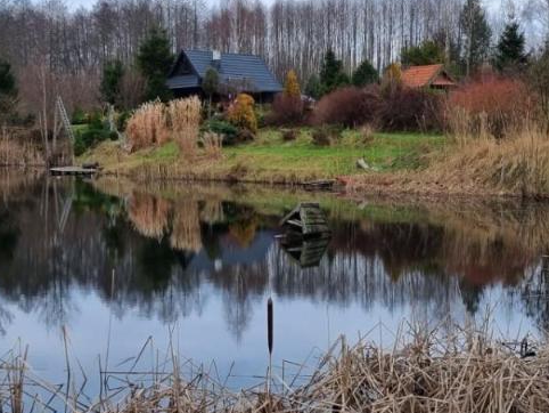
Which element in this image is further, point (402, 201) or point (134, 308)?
point (402, 201)

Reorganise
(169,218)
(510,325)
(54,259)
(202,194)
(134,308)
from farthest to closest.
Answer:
(202,194) > (169,218) > (54,259) > (134,308) > (510,325)

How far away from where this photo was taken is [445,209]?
1642 centimetres

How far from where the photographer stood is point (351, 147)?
75.3 feet

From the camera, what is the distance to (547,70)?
743 inches

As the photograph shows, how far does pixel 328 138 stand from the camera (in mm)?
23877

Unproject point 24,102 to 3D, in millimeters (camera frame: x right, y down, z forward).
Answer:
(-10184, -4262, 31865)

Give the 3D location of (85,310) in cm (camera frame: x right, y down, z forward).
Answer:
(-195, 107, 820)

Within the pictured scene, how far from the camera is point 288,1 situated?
54.2 m

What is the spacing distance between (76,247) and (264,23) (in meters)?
40.4

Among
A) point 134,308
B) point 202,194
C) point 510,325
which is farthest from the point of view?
point 202,194

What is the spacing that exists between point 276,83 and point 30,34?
17187mm

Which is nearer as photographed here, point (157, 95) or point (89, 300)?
point (89, 300)

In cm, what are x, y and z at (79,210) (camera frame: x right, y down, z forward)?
(-436, 7, 1758)

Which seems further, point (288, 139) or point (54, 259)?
point (288, 139)

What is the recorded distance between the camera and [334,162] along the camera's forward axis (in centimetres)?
2200

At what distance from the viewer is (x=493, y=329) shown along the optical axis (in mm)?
5936

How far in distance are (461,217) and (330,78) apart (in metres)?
17.7

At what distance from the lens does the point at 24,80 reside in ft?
107

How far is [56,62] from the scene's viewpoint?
1836 inches

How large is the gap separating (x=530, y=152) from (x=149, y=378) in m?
13.8

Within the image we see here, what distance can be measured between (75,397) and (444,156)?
55.0 feet

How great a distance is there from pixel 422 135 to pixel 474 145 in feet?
14.0
